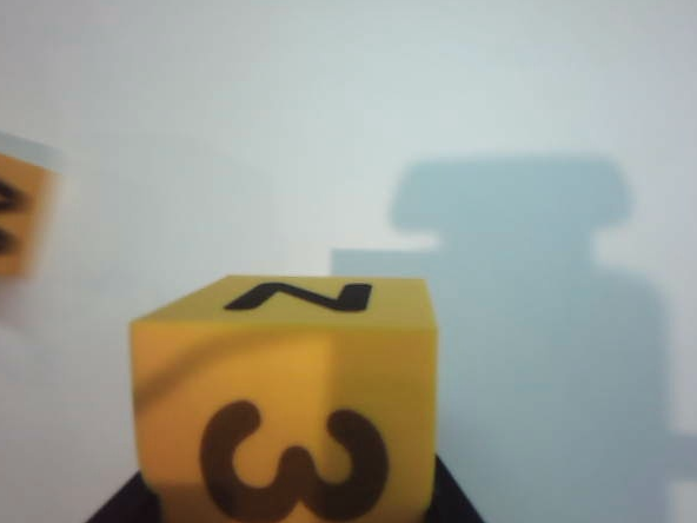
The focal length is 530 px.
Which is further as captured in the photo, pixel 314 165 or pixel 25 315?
pixel 25 315

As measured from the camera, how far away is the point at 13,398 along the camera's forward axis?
0.247m

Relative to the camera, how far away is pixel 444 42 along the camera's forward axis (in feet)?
0.689

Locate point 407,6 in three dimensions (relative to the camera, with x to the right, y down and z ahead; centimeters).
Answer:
(2.4, -10.1, 21.3)

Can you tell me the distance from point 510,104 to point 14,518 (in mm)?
279

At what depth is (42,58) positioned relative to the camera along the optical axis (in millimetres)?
251

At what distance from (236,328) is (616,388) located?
0.161 meters

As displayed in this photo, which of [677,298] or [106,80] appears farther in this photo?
[106,80]

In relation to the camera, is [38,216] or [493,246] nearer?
[493,246]

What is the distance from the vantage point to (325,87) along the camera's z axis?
220 mm

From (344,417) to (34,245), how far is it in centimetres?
21.5

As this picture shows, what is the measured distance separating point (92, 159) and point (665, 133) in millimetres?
235

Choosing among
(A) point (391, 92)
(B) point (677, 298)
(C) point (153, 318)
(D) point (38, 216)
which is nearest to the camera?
(C) point (153, 318)

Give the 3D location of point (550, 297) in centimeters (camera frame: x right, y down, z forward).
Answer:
(7.5, 1.3, 19.8)

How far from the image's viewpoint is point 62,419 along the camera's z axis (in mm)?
240

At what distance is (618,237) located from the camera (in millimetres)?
194

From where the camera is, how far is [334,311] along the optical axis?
0.314 ft

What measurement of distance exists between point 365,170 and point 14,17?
18.8 centimetres

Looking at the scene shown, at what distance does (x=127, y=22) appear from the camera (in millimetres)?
241

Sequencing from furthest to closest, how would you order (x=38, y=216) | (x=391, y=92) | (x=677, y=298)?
(x=38, y=216) → (x=391, y=92) → (x=677, y=298)

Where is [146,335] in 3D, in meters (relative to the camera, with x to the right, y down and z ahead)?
(-0.032, 0.012, 0.084)

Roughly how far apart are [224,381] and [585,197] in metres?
0.161

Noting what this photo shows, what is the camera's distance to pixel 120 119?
0.790ft
